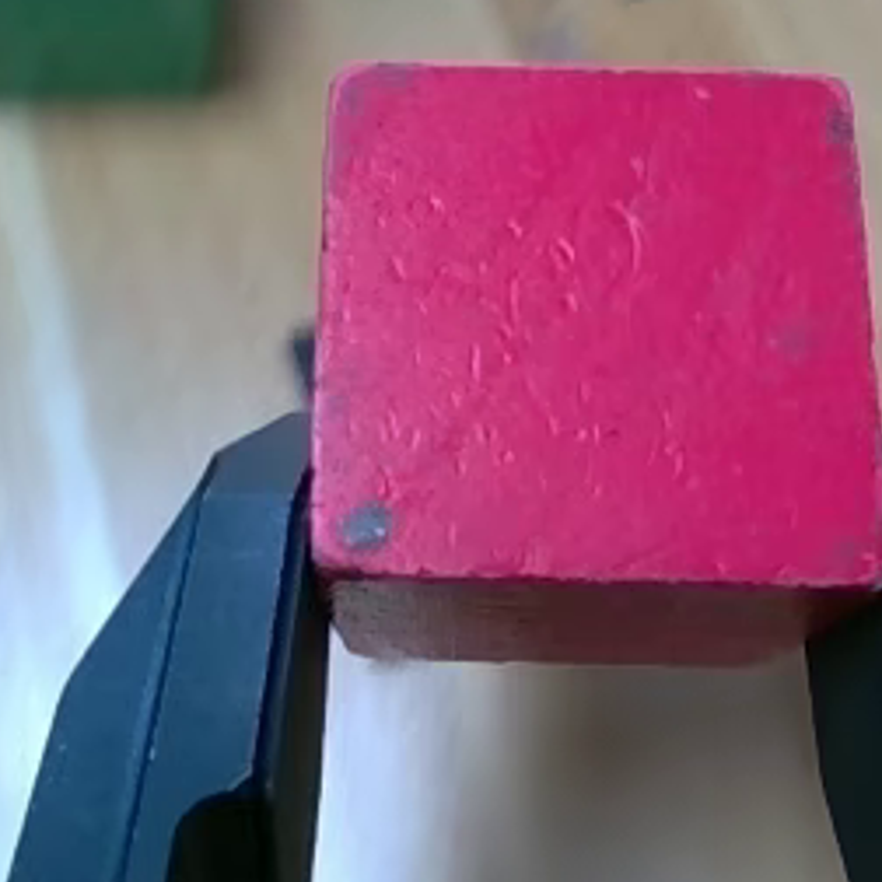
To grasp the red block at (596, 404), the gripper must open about 4.2 centimeters.
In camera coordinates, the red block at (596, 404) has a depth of 10.1 centimeters.
